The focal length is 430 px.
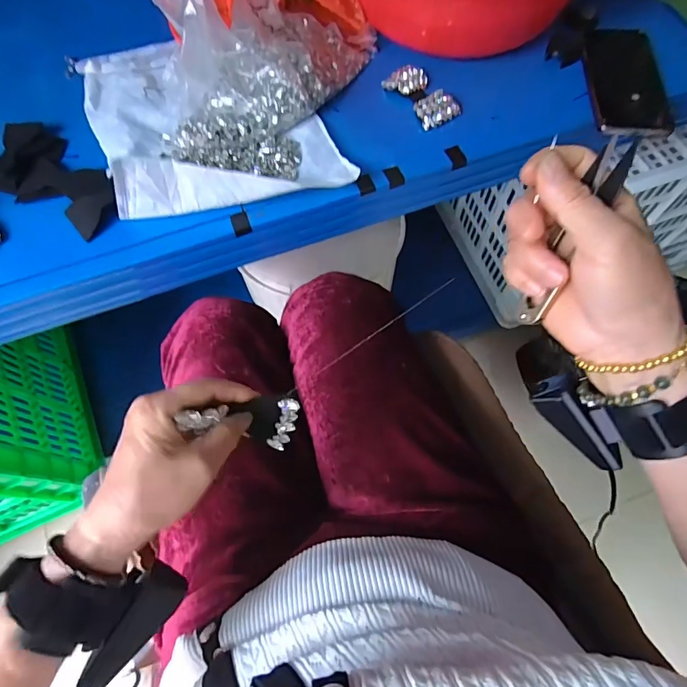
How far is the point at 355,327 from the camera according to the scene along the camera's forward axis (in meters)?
0.448

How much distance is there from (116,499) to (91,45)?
1.995 ft

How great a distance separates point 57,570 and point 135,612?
0.058 m

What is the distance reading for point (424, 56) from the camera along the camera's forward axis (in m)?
0.501

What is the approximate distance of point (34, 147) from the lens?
45.5 centimetres

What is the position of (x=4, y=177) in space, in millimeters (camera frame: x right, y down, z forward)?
(-346, -169, 441)

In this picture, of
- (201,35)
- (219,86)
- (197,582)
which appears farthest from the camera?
(219,86)

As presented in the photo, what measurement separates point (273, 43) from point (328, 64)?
61 millimetres

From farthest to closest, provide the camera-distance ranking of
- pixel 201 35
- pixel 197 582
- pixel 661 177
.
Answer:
pixel 661 177 → pixel 201 35 → pixel 197 582

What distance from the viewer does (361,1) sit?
0.491 m

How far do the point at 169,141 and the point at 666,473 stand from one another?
0.519 metres

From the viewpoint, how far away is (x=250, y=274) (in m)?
0.746

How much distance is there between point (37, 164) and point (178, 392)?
354mm

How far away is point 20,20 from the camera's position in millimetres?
556

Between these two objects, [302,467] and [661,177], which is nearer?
[302,467]

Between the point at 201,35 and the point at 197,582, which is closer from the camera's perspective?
the point at 197,582

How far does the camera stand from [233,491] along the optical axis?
384mm

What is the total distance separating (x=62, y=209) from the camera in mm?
432

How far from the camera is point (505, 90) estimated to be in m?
0.491

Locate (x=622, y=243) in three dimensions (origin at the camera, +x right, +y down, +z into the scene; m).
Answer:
(0.133, -0.048, 0.205)

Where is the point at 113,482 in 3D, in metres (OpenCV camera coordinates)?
(-0.132, 0.080, 0.248)

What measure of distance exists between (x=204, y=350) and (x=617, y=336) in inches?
14.42

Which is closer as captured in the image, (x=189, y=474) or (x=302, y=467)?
(x=189, y=474)
